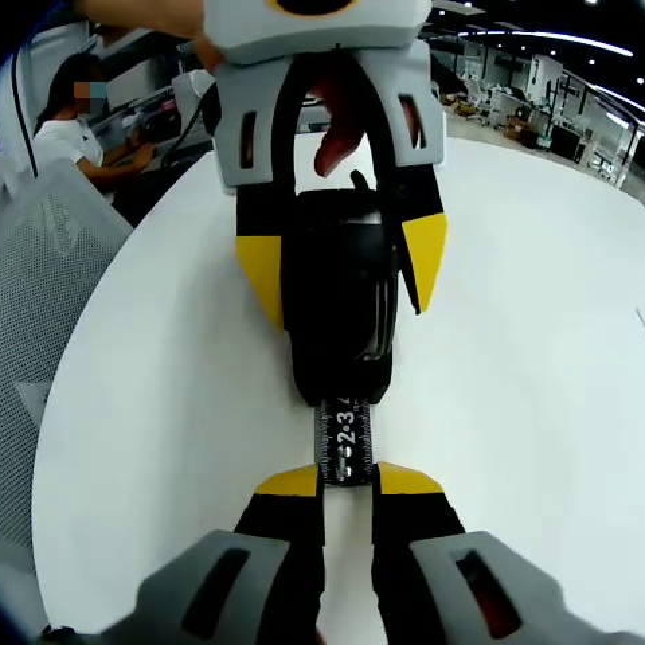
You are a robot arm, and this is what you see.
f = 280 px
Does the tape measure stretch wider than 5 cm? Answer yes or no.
no
